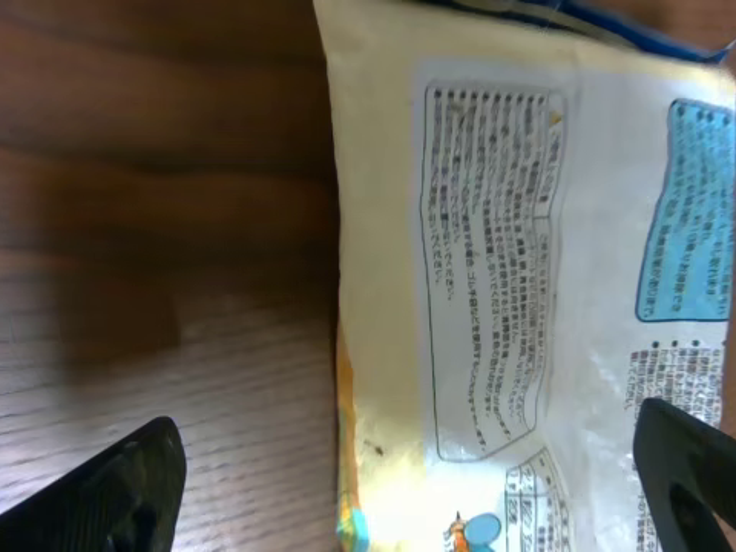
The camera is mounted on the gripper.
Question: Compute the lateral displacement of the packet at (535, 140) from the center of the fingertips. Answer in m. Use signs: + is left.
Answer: -0.036

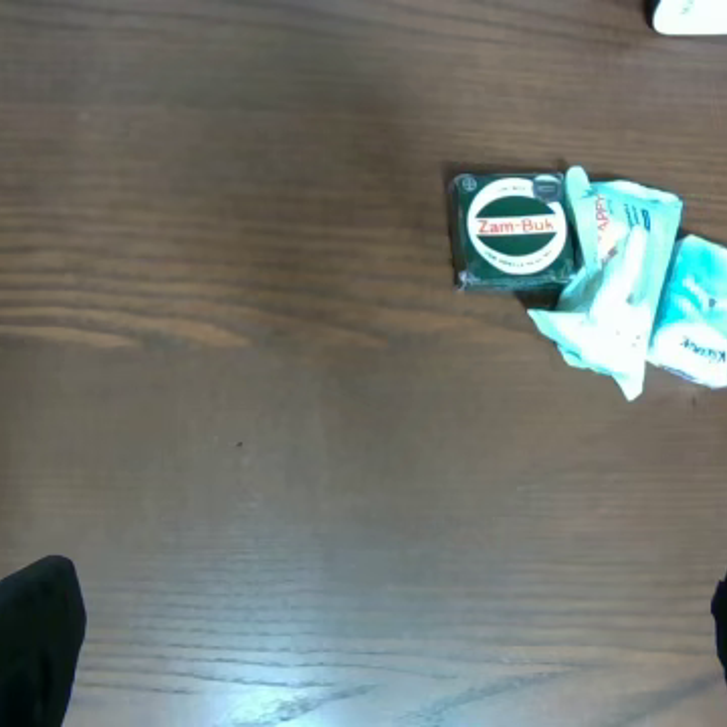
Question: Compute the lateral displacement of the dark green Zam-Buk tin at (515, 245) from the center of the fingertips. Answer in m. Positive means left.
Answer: -0.068

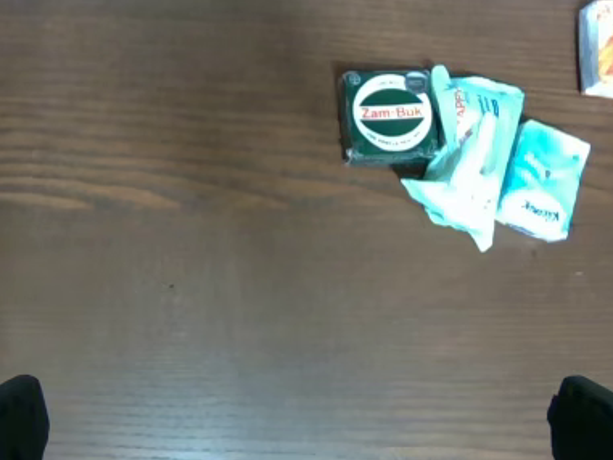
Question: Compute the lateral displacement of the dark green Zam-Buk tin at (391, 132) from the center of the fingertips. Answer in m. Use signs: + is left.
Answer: -0.068

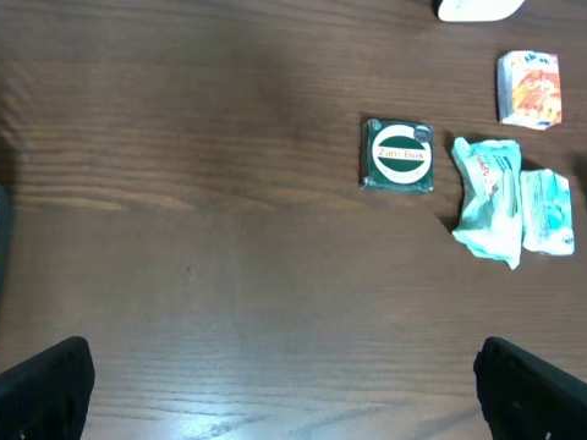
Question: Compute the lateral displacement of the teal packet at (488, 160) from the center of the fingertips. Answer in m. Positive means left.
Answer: -0.194

